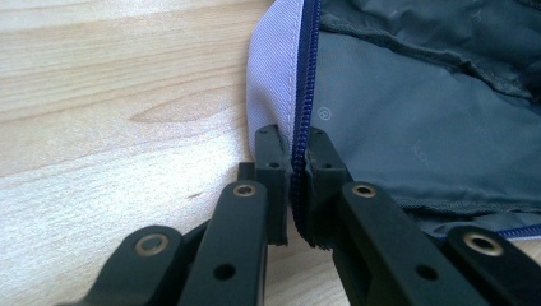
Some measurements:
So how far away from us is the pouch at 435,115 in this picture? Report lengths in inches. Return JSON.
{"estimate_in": 5.8}

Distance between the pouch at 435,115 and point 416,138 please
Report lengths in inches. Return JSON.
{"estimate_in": 1.0}

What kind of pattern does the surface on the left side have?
It has a pale wood grain pattern.

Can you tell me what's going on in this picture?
A black two-fingered gripper is holding the zippered edge of an open fabric bag or pouch that has a dark grey lining, over a light wooden surface.

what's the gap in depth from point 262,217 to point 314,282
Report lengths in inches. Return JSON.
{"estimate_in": 1.8}

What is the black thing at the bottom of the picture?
It's a gripper with two black jaws.

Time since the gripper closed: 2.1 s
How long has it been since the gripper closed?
It has been 2.1 s since the gripper closed.

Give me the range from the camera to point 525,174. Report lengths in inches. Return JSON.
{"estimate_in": 6.1}

